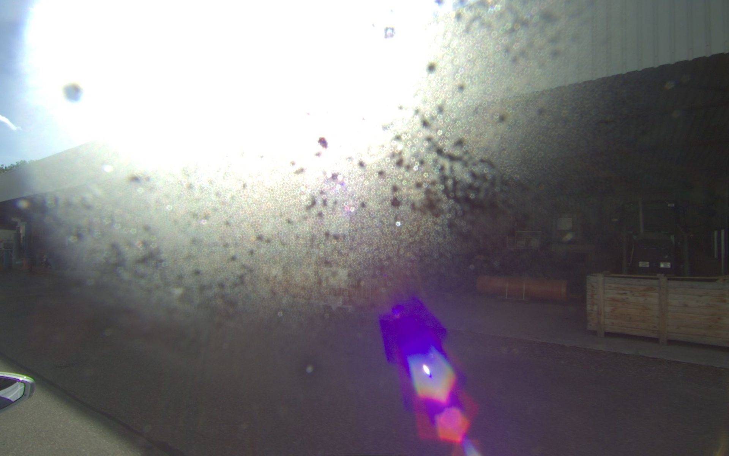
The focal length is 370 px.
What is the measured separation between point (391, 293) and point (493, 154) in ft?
24.1

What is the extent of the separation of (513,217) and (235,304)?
15674 mm

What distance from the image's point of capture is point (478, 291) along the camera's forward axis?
10.6m

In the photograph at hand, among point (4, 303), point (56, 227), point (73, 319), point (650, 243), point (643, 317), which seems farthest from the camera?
point (56, 227)

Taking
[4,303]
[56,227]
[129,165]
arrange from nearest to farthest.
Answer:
[4,303]
[129,165]
[56,227]

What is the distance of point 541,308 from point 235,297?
24.6ft

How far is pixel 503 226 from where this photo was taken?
20132 mm

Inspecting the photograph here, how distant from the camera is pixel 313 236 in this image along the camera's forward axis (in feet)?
32.2

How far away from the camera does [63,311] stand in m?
7.95

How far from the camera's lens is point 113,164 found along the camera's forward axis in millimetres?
14872

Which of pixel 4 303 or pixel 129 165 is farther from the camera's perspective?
pixel 129 165

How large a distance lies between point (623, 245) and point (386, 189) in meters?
12.4

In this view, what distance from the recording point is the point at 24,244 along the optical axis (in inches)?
990

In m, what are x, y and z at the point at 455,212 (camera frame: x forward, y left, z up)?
(21.69, -5.27, 1.27)

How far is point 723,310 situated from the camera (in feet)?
17.3

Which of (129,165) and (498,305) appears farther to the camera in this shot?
(129,165)

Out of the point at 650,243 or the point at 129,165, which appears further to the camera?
the point at 129,165

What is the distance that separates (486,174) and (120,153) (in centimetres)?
1454

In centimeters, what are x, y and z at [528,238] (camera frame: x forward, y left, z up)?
(1561, -686, -13)

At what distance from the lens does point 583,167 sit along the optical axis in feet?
47.6

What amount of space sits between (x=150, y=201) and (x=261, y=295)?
20.4 ft

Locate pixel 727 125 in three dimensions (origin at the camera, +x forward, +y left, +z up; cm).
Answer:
(1032, -1003, 291)

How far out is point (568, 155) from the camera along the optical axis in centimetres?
1341
